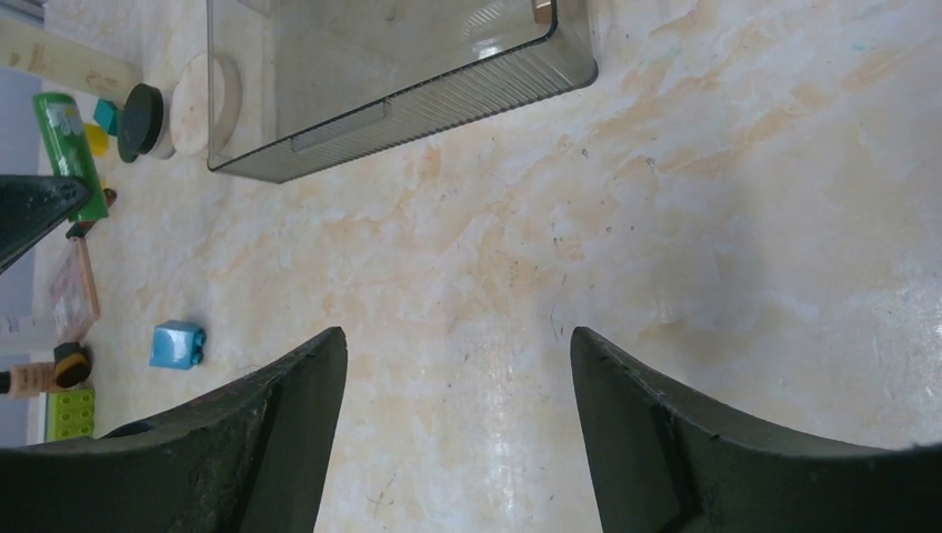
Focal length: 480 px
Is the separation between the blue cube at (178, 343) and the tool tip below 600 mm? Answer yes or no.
yes
